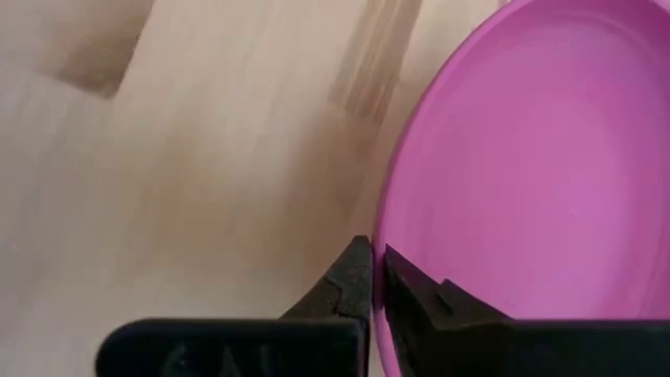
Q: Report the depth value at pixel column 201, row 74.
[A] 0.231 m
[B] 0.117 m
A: B
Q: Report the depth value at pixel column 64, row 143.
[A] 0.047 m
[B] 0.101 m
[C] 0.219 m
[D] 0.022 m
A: B
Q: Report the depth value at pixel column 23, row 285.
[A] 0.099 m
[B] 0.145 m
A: A
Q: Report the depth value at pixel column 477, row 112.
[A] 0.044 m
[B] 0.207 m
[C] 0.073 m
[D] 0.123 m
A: D
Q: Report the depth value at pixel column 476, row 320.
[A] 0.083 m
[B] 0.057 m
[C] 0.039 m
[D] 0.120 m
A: B
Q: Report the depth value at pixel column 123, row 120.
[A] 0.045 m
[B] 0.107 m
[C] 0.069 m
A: B
